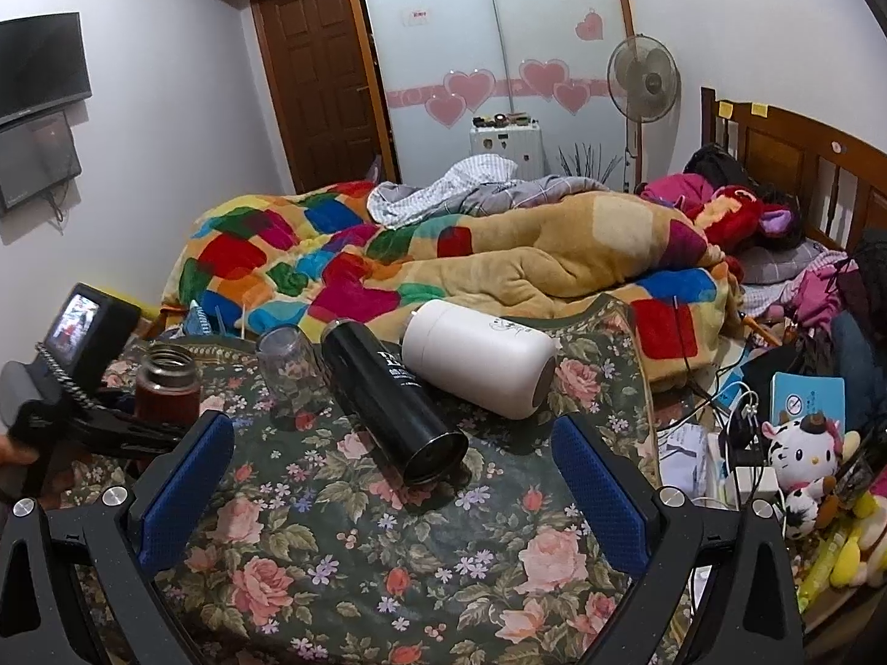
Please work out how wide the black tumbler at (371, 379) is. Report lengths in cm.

6.0 centimeters

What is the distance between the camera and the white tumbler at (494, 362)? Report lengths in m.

0.301 meters

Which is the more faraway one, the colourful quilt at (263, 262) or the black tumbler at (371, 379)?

the colourful quilt

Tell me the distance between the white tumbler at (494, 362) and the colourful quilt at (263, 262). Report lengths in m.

0.701 meters

